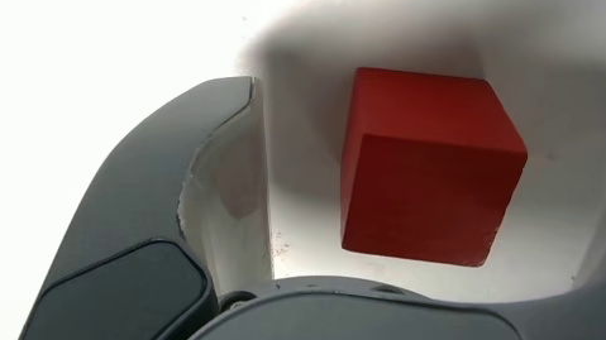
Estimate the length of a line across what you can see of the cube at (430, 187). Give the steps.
Actual size ≈ 5.5 cm
Opposite edges: (421, 260), (445, 76)
Size in the image = √((445 − 421)² + (260 − 76)²) = 186 px
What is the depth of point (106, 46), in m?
0.16
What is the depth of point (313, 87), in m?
0.16
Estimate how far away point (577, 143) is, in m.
0.16
